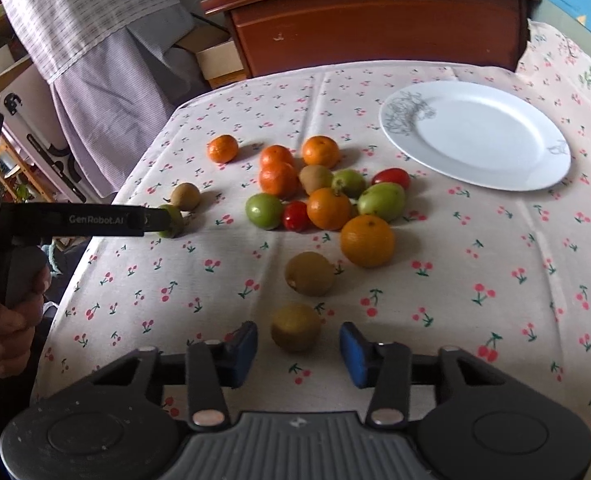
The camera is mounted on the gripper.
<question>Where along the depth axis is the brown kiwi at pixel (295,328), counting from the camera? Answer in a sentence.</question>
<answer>The range from the camera to the brown kiwi at pixel (295,328) is 153 millimetres.</answer>
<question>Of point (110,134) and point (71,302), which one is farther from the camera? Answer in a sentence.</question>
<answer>Between point (110,134) and point (71,302), the one that lies farther from the camera is point (110,134).</answer>
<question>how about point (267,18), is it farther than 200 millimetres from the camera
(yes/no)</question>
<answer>Yes.</answer>
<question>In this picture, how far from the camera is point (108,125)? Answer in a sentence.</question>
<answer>From the lens, point (108,125) is about 551 millimetres away.</answer>
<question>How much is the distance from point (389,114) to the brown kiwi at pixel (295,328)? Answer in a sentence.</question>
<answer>Going straight from point (389,114) to the brown kiwi at pixel (295,328) covers 235 millimetres.</answer>
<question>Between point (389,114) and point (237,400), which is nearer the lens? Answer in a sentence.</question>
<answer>When point (237,400) and point (389,114) are compared by distance to the camera, the closer is point (237,400).</answer>
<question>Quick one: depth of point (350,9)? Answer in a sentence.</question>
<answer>The image puts point (350,9) at a depth of 329 millimetres.</answer>
